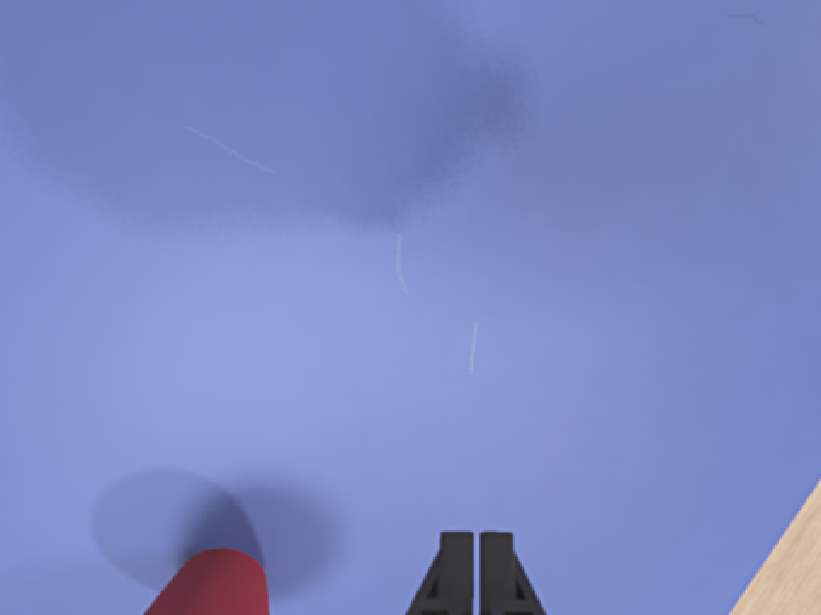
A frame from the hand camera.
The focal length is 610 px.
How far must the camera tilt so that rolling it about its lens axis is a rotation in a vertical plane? around 69°
